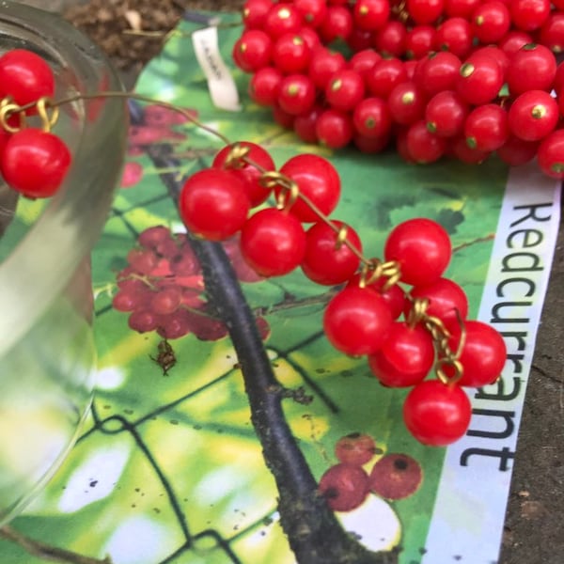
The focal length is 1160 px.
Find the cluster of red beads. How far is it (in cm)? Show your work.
Pixel: (356, 280)
Opposite edges: (215, 159), (483, 384)
Size in pixels = √((483 − 215)² + (384 − 159)²) = 350 px
Actual size ≈ 4.1 cm
Distance = focal length × actual size / size in pixels = 1160 × 4.1 / 350 = 13.6 cm
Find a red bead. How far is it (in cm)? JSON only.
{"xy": [213, 203], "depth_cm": 13.0}
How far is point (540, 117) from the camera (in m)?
0.17
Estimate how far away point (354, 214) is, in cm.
18.5
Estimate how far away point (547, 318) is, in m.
0.16
